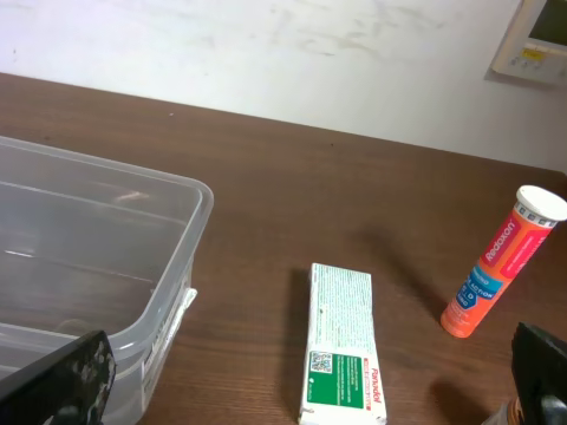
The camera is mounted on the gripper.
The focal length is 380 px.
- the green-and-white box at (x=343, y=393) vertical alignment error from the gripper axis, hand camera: Down 123 mm.
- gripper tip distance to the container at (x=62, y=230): 247 mm.
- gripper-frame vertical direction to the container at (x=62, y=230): Down.
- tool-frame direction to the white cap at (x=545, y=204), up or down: Down.
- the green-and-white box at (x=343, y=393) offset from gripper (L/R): Right 27 mm.
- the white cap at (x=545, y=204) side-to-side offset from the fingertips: Right 161 mm.
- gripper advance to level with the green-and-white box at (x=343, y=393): 91 mm.
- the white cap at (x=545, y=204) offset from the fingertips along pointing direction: 156 mm.
